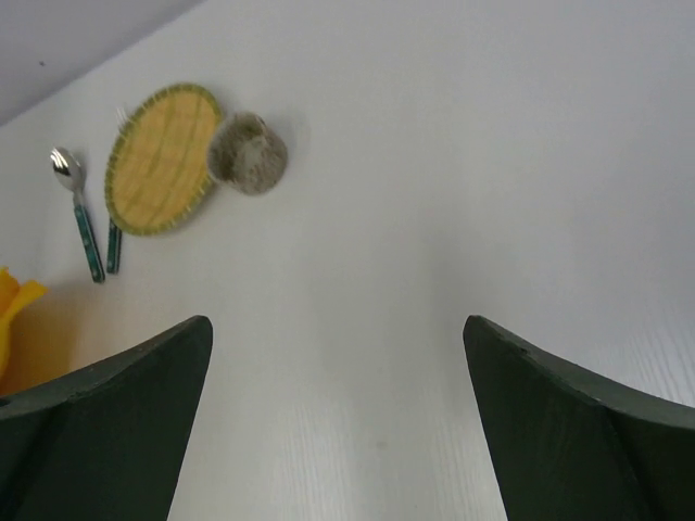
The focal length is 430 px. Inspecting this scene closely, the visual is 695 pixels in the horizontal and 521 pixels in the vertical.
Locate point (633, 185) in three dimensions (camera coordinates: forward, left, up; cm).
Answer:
(27.3, -18.6, 5.1)

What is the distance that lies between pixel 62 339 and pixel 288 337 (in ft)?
1.037

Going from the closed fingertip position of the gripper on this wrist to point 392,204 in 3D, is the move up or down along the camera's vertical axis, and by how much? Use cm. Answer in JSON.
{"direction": "up", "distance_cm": 6.8}

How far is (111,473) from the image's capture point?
8.5cm

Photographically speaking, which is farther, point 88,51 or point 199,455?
point 88,51

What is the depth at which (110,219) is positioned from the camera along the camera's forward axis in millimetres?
497

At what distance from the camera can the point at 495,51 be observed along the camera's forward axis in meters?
0.337

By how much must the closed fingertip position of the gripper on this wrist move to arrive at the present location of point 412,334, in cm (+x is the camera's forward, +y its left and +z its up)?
(16.5, -5.1, -3.2)

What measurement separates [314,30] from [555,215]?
0.996ft

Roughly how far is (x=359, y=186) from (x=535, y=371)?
0.284 m

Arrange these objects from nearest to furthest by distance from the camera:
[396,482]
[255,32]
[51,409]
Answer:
[51,409], [396,482], [255,32]

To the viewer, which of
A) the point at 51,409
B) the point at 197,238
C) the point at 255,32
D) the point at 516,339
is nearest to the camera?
the point at 51,409

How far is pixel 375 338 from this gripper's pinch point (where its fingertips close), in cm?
18.2

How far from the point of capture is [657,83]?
280mm

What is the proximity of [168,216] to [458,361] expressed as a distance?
12.73 inches

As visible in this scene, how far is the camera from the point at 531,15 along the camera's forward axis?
1.083 ft

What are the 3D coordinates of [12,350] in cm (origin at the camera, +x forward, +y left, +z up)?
(53.4, 42.5, -10.9)

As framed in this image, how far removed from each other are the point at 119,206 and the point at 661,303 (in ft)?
1.672

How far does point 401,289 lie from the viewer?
32.6cm

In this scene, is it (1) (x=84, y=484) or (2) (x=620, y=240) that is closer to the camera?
(1) (x=84, y=484)

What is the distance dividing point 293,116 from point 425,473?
33.1cm

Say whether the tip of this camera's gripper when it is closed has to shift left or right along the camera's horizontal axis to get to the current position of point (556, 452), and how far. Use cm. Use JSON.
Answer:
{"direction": "right", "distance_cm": 4.7}

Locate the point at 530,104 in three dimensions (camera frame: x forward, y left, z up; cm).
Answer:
(31.5, -13.6, 11.9)

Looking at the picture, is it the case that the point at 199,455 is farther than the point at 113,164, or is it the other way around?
the point at 113,164

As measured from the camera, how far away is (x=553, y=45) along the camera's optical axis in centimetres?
31.7

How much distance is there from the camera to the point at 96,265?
1.619 feet

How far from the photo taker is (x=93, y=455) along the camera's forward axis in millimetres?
79
